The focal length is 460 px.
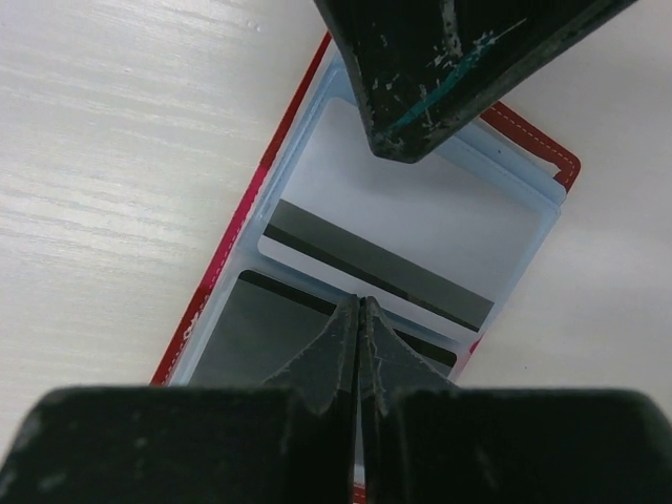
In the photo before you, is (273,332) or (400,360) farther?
(273,332)

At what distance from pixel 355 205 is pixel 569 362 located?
119mm

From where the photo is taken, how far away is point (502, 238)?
15.7 centimetres

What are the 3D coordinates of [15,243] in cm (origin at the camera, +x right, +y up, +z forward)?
(-9.6, 0.3, 14.1)

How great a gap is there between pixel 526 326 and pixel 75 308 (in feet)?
0.534

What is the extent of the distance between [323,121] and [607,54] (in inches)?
4.31

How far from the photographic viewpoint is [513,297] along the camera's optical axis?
0.174 meters

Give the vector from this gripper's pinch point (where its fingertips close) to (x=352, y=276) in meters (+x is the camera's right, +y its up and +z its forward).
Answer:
(-0.002, 0.009, 0.001)

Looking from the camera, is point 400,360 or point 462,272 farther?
point 462,272

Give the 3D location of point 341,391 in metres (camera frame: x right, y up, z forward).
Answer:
(0.001, -0.023, 0.074)

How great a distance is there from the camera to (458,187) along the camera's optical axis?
0.491 ft

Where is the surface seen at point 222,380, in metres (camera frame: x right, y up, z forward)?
(-0.037, -0.042, 0.151)

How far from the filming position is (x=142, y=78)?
136 millimetres

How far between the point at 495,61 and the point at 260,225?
91 mm

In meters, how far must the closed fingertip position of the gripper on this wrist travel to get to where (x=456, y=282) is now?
0.036

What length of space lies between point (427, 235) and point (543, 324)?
0.230 ft

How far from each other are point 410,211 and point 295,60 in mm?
60

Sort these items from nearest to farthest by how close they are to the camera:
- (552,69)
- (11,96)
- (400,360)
(400,360) → (11,96) → (552,69)

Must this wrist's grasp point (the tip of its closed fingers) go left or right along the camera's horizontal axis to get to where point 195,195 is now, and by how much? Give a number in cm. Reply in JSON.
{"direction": "left", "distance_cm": 5.2}

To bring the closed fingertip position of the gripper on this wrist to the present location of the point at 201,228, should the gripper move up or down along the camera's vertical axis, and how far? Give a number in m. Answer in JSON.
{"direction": "up", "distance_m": 0.025}

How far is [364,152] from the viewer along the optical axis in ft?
0.469

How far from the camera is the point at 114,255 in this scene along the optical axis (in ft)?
0.480

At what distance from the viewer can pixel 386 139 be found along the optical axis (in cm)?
9.9

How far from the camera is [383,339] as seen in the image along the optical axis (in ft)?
0.336

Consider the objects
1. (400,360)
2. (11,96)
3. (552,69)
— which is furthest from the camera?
(552,69)

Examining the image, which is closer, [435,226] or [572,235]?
[435,226]

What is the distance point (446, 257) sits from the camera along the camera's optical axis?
155mm
